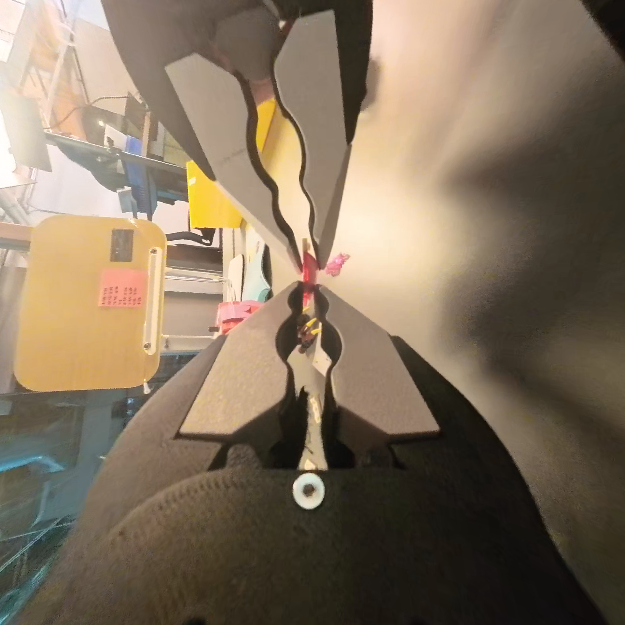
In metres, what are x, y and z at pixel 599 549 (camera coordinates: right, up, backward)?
(0.090, -0.074, -0.082)

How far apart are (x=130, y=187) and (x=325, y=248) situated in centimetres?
275.3

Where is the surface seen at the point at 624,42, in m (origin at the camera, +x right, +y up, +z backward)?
(0.099, 0.086, -0.084)

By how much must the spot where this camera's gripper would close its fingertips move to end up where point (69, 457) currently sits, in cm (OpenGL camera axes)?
(-365.7, -219.0, -378.8)

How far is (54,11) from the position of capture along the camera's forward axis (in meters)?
4.149

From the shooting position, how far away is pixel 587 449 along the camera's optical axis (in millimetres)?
85

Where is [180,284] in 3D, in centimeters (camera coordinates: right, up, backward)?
(-207.6, 43.9, -413.5)

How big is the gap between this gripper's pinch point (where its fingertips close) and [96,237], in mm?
587

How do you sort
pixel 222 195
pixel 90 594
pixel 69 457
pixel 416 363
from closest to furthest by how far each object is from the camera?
pixel 90 594 → pixel 416 363 → pixel 222 195 → pixel 69 457

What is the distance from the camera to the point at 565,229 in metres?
0.093

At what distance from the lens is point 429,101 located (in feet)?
0.486

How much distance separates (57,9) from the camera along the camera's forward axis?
166.05 inches

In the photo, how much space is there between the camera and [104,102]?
453.4cm

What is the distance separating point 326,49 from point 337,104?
1.7cm

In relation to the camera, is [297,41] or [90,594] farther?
[297,41]

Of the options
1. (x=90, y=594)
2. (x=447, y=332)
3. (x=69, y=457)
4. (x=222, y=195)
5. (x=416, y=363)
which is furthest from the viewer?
(x=69, y=457)

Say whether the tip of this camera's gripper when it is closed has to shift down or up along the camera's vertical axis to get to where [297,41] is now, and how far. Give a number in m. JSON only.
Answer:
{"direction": "up", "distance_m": 0.083}

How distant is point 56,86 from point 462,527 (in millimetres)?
6639

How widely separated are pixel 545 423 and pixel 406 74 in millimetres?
204

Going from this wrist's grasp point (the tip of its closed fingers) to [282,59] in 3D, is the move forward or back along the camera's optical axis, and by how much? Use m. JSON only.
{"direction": "back", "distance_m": 0.055}

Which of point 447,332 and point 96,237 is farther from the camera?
point 96,237

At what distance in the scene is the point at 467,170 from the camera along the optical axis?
0.413 feet

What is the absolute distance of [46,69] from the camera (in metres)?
4.054

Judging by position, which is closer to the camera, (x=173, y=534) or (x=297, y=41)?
(x=173, y=534)

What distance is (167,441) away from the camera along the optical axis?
6.2 cm

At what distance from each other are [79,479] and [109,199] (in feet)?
14.871

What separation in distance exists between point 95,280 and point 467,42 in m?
0.635
